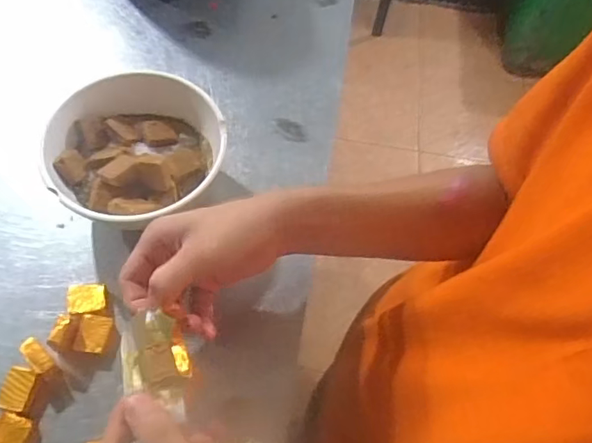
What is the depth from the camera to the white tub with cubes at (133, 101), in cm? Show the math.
Opposite edges: (39, 150), (226, 150)
Actual size across the line of sight: about 16.7 cm
Size in pixels = 226 - 39 = 187 px
Focal length: about 510 px
Depth = focal length * actual size / size in pixels = 510 * 16.7 / 187 = 45.5 cm
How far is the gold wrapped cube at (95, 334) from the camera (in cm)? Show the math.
Opposite edges: (99, 314), (88, 354)
Actual size across the line of sight: about 3.3 cm
Size in pixels = sqrt((99 - 88)^2 + (354 - 314)^2) = 41 px
Depth = focal length * actual size / size in pixels = 510 * 3.3 / 41 = 41.0 cm
